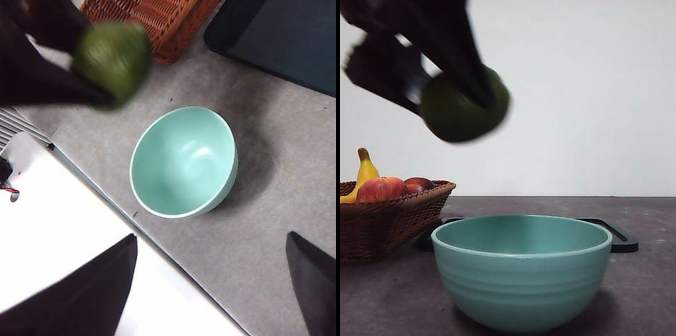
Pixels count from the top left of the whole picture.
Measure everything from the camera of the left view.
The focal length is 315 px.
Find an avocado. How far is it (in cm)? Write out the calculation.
Pixel: (113, 57)
Endpoints: (85, 78), (149, 40)
Span in the image = sqrt((149 - 85)**2 + (78 - 40)**2) = 74 px
Actual span ~ 4.8 cm
Depth = focal length * actual span / span in the image = 315 * 4.8 / 74 = 20.4 cm
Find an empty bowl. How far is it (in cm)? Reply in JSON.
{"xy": [185, 161], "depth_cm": 37.7}
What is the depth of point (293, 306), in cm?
28.6
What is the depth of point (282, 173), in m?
0.330
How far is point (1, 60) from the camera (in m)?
0.171
